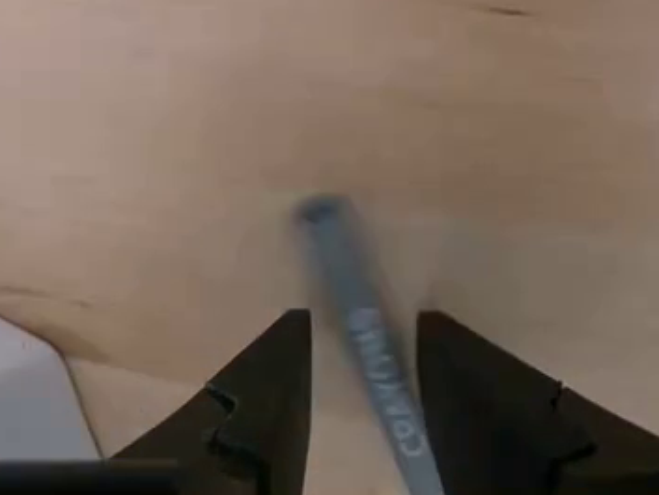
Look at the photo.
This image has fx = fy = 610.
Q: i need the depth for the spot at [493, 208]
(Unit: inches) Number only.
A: 3.6
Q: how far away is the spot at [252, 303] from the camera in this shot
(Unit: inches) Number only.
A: 4.3
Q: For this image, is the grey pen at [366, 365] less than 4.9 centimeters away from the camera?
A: no
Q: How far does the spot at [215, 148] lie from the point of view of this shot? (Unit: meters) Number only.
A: 0.100
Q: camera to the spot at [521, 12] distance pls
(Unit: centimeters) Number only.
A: 8.1
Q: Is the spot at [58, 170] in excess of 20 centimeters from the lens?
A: no
